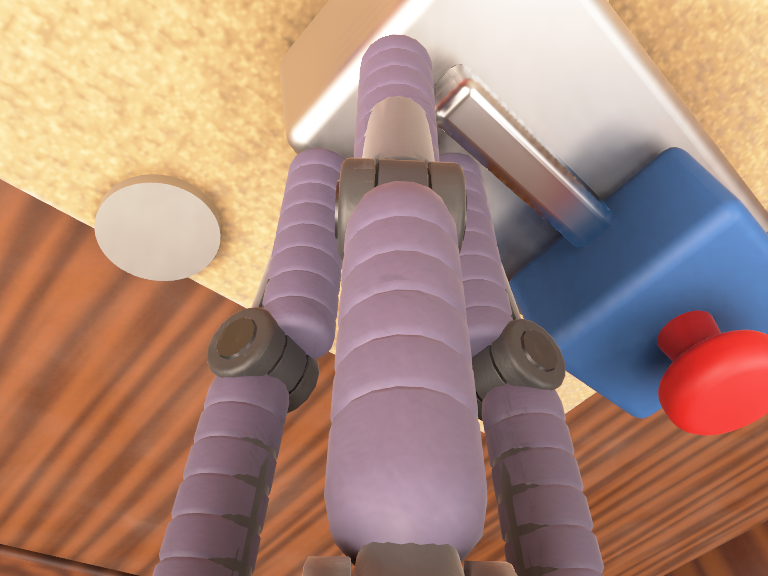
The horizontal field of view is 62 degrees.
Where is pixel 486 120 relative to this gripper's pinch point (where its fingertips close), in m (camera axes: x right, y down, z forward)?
(0.020, -0.012, 0.001)

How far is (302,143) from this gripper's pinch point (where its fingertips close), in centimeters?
2.6

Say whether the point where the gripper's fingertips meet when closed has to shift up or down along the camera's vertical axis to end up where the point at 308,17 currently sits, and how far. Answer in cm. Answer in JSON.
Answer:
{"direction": "up", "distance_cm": 5.1}

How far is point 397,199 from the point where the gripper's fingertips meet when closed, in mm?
57

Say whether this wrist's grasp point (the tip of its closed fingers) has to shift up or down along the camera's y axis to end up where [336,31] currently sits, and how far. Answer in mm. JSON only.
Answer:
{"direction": "up", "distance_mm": 38}

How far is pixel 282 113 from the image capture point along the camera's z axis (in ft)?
0.621

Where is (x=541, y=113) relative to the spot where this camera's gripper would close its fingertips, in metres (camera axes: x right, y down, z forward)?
(0.035, -0.018, 0.018)

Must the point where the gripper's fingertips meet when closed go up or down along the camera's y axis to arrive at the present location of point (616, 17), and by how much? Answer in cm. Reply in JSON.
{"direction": "up", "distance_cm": 3.6}

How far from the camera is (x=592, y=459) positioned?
36.8 centimetres

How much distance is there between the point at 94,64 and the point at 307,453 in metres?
0.210

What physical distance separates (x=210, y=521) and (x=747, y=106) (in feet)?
0.703

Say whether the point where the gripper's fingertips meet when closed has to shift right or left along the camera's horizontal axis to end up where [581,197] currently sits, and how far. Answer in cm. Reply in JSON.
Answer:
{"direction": "right", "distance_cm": 4.4}

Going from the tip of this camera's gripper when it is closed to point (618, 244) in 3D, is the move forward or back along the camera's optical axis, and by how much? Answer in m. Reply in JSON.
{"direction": "forward", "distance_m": 0.020}

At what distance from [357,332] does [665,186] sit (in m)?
0.113

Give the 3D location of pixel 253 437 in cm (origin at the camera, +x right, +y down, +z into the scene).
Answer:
(-2.0, 2.3, 9.9)

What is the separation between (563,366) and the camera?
0.365 feet

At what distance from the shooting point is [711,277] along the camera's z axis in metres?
0.143

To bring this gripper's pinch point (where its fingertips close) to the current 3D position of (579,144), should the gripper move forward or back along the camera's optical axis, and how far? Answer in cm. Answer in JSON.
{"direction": "forward", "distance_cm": 2.5}

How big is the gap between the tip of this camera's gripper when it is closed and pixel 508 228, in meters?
0.050

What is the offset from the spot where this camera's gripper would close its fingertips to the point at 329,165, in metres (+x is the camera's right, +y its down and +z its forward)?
(-0.013, -0.003, 0.006)
